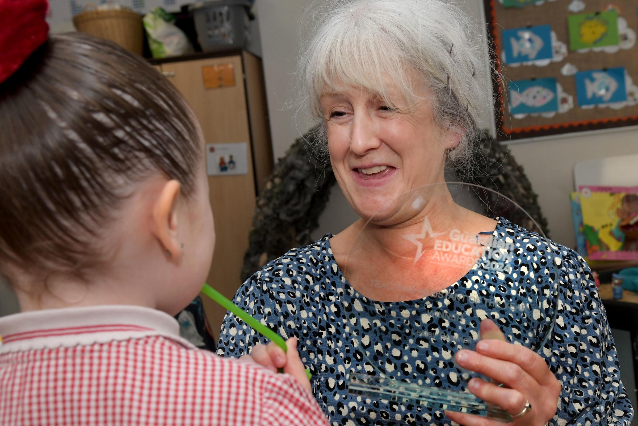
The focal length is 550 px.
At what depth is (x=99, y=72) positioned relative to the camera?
56cm

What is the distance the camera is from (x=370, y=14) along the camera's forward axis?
1069mm

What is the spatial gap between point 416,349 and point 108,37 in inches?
125

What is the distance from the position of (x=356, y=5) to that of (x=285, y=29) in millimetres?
2552

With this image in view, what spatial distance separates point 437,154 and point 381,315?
0.39m

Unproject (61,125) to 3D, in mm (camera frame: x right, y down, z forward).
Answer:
(-248, -84, 527)

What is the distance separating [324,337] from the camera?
1.08 m

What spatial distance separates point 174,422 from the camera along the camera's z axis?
525 millimetres

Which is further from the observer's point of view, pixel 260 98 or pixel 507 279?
pixel 260 98

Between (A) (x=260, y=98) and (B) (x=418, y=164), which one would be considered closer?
(B) (x=418, y=164)

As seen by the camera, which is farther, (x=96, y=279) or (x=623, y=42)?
(x=623, y=42)

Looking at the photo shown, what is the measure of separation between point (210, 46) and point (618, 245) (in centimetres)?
244

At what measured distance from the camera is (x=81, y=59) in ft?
1.83

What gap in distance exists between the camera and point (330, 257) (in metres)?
1.19

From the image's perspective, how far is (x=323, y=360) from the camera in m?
1.07

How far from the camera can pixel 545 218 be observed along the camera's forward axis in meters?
2.83

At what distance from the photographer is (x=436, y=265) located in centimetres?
81

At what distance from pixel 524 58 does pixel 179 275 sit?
302 centimetres

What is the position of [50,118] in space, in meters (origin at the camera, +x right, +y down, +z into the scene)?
(-0.26, -0.09, 0.53)

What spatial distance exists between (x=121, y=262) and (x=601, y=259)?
2.40 metres

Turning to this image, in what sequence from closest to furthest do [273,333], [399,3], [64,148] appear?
1. [64,148]
2. [273,333]
3. [399,3]

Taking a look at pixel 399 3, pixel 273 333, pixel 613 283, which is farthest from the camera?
pixel 613 283

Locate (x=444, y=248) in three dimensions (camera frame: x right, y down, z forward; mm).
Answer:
(186, 52, 813)
